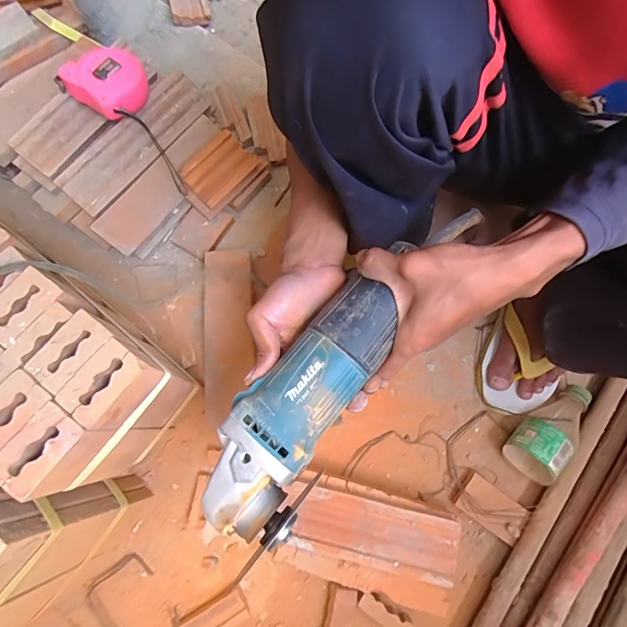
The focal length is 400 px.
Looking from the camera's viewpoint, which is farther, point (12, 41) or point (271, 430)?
point (12, 41)

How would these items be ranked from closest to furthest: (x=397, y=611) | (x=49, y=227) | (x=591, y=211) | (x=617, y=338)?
1. (x=591, y=211)
2. (x=617, y=338)
3. (x=397, y=611)
4. (x=49, y=227)

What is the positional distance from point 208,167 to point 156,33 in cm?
33.0

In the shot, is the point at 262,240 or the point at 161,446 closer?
the point at 161,446

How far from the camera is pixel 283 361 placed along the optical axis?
0.978 ft

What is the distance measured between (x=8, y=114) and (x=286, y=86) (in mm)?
525

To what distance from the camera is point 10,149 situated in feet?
1.684

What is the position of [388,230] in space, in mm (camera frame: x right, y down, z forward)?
(68, -76, 366)

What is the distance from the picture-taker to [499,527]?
46.7 cm

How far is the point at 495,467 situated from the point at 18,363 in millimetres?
515

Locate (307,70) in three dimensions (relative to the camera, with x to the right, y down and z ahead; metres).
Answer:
(-0.003, -0.116, 0.191)

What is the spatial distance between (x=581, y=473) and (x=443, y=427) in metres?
0.157

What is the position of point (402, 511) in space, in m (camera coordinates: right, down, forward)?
(0.095, 0.212, 0.429)

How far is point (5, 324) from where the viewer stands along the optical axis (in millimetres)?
317

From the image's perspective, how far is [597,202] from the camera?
0.848 ft

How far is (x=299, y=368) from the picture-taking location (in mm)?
282

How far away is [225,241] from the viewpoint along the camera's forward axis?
581 millimetres

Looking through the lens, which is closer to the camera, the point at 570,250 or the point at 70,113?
the point at 570,250

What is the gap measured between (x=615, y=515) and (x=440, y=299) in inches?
13.50

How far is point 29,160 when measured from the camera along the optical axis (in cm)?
51.1

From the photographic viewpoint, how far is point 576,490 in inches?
18.12

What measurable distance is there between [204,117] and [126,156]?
12.1cm

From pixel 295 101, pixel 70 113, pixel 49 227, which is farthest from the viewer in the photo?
pixel 49 227
